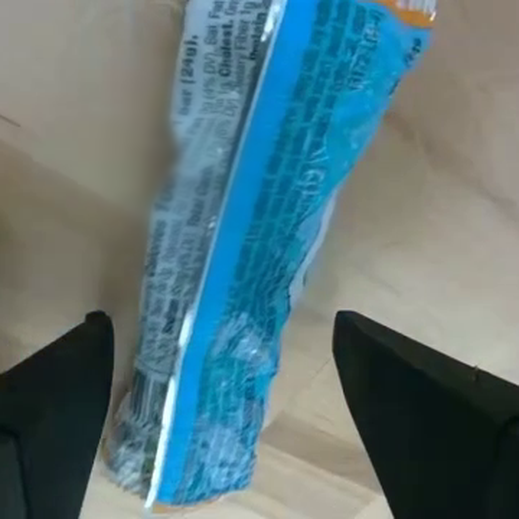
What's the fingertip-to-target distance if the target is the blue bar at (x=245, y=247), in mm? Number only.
36
